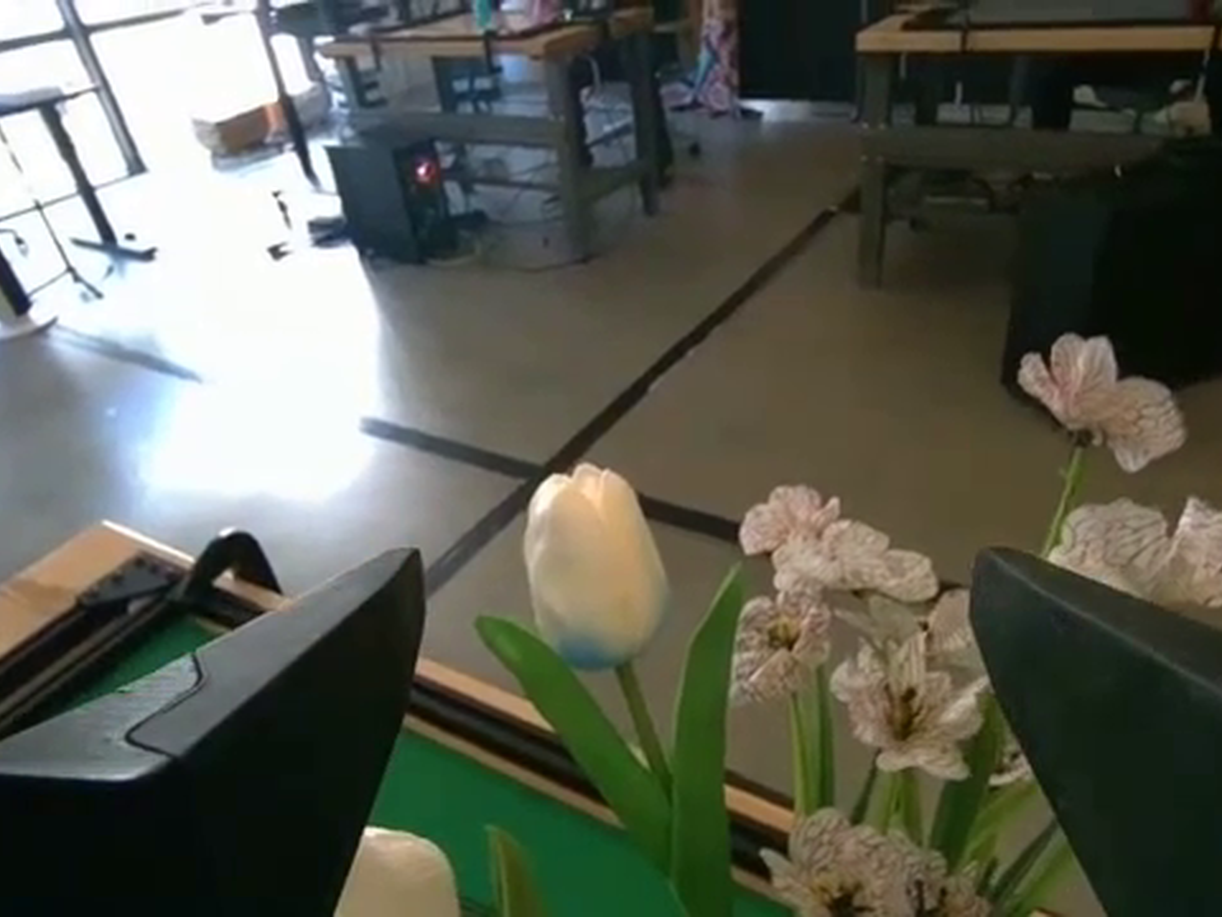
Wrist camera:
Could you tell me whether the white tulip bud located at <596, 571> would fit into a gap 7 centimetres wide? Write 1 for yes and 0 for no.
1
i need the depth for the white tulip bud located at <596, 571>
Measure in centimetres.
It's roughly 18.7 centimetres from the lens.
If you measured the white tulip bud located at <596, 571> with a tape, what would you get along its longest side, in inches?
Approximately 1.8 inches.
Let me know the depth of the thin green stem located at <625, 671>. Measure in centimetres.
19.8 centimetres from the camera.
